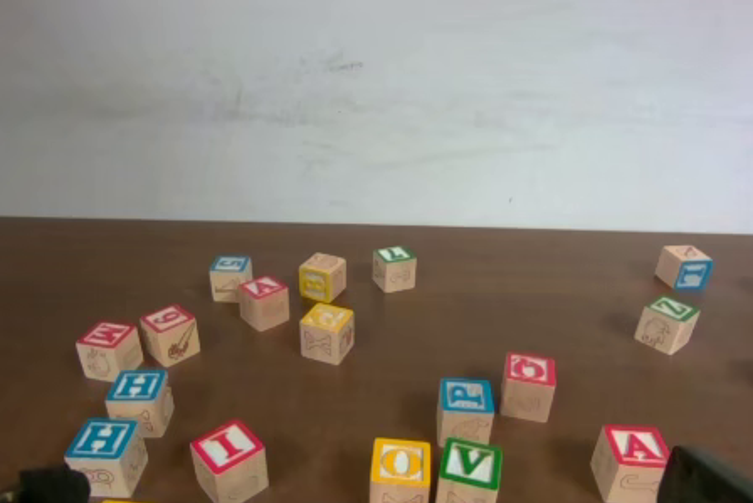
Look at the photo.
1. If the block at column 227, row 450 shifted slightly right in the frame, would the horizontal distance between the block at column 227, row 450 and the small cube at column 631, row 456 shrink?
yes
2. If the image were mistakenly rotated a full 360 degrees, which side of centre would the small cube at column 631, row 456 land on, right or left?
right
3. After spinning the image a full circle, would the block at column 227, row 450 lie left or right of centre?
left
